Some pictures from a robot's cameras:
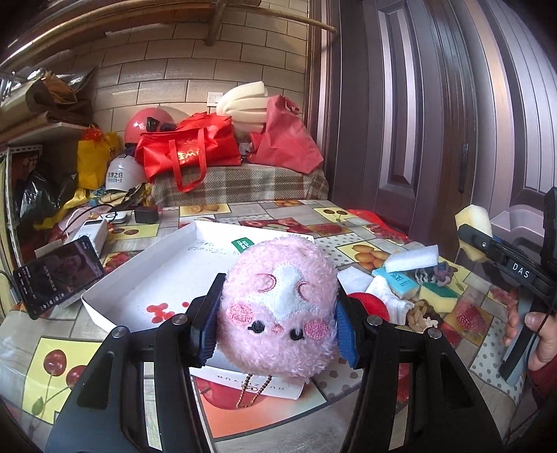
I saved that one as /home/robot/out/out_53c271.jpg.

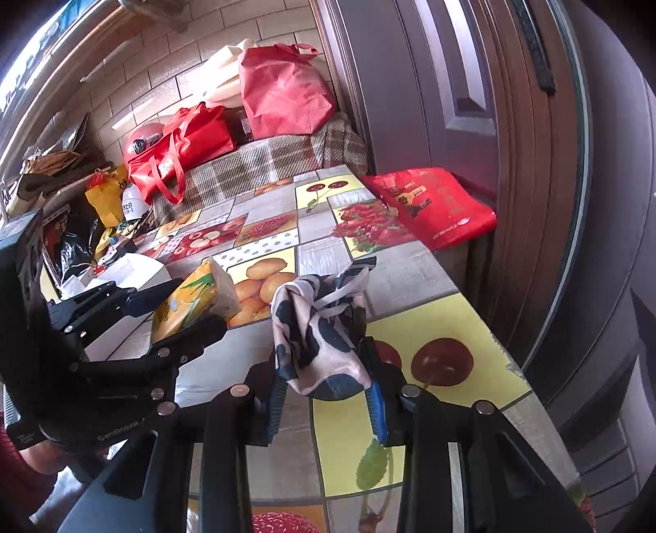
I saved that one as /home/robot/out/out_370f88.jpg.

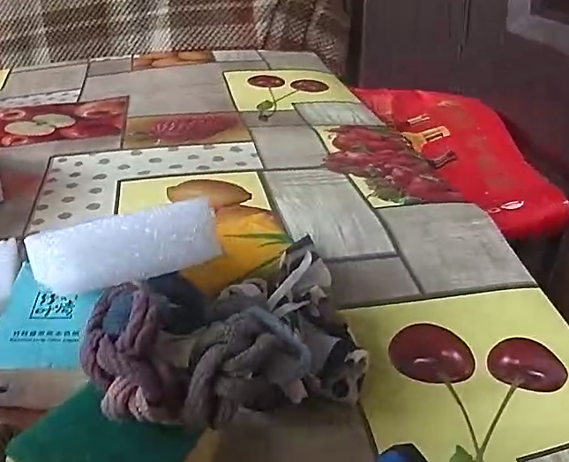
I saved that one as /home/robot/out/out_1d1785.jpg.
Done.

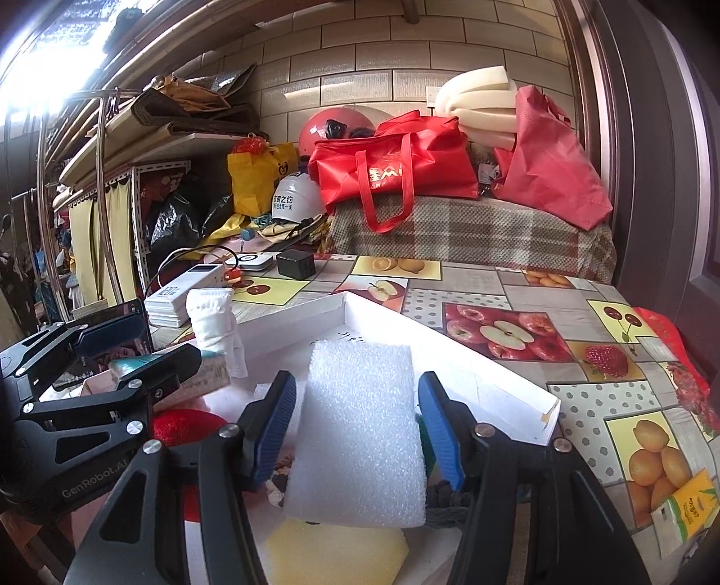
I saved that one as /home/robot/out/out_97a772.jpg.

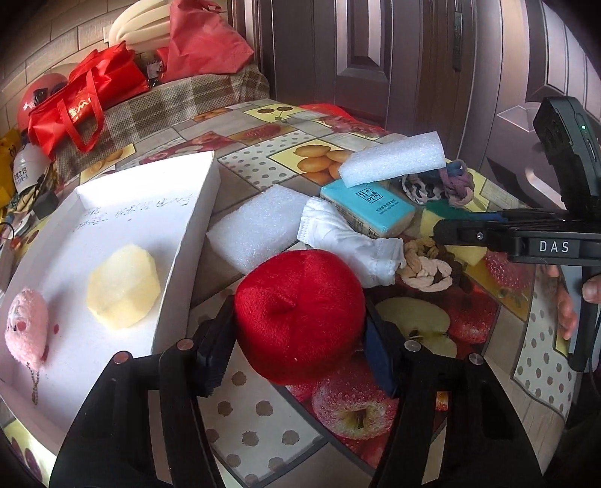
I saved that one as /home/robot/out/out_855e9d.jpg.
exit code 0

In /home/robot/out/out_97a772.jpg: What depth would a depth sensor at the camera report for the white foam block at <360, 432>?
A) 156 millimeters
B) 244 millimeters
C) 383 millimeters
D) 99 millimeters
D
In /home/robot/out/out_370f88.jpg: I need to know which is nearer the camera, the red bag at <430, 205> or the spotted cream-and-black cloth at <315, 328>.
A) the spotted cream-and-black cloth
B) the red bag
A
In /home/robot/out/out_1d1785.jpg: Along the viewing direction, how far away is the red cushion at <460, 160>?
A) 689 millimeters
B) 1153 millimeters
A
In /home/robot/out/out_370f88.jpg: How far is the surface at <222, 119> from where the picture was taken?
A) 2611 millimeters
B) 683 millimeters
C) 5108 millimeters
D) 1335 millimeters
B
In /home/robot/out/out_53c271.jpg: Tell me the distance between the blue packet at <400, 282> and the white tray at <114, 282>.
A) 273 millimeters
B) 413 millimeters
B
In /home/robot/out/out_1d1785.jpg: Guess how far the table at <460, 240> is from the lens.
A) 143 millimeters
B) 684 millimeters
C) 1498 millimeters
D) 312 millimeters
D
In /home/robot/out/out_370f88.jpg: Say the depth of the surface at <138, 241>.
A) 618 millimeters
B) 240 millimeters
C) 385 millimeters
A
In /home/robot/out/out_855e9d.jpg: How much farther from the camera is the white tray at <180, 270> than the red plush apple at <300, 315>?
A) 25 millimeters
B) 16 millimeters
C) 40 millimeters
C
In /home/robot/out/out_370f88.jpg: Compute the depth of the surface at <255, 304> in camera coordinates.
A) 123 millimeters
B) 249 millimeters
B
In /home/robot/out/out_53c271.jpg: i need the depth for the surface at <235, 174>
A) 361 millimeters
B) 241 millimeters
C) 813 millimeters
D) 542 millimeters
C
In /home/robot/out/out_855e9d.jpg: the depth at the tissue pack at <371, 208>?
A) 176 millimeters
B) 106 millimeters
A
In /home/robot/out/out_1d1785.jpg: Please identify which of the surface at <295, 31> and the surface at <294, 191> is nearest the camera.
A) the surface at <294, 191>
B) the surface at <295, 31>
A
